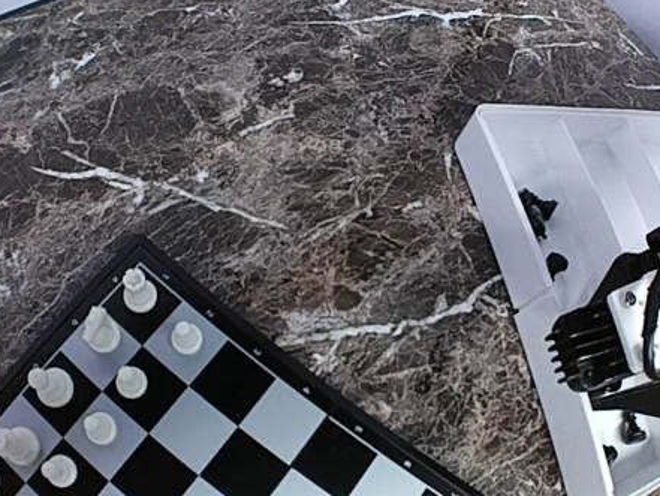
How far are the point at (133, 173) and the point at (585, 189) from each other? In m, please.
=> 0.310
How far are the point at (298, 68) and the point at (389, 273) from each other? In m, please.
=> 0.171
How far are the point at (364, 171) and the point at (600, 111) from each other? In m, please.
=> 0.201
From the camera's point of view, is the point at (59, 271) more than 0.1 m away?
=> Yes.
